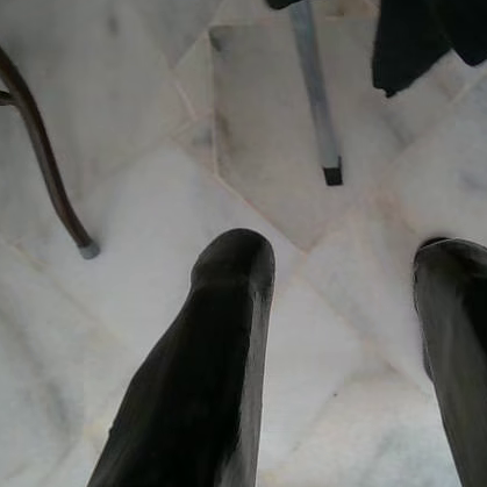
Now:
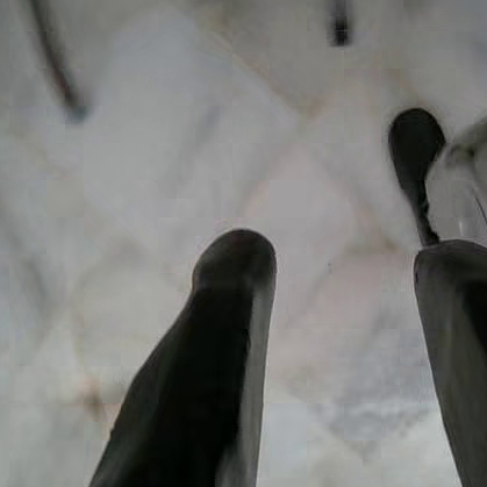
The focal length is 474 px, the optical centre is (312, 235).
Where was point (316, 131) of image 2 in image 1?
[315, 264]
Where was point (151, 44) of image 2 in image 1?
[157, 185]
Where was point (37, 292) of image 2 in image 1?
[58, 414]
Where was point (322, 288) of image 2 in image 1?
[327, 413]
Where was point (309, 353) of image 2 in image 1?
[317, 475]
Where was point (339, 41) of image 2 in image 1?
[332, 181]
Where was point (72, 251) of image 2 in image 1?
[90, 376]
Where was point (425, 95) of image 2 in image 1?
[418, 227]
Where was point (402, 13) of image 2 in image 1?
[392, 151]
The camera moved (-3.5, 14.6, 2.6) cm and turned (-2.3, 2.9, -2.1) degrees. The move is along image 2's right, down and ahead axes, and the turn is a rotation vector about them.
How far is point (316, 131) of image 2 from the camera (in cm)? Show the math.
Same point in image 1: (315, 264)
Lens distortion: small
Corrected for the turn = (315, 264) rotated by (2.3, -2.9, 2.1) degrees = (290, 245)
Disparity in y = 245 - 131 = 114 px
Pixels from centre = 245 - 235 = 10 px
Depth = (focal length * move down - pixels from centre * move ahead) / disparity = (474 * 14.6 - 10 * 2.6) / 114 = (6920.4 - 26) / 114 = 6894.4 / 114 = 60.5 cm
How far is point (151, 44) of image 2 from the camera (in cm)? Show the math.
Same point in image 1: (157, 185)
Lens distortion: small
Corrected for the turn = (157, 185) rotated by (2.3, -2.9, 2.1) degrees = (131, 158)
Disparity in y = 158 - 44 = 114 px
Pixels from centre = 158 - 235 = -77 px
Depth = (focal length * move down - pixels from centre * move ahead) / disparity = (474 * 14.6 - (-77) * 2.6) / 114 = (6920.4 - (-200.2)) / 114 = 7120.6 / 114 = 62.5 cm
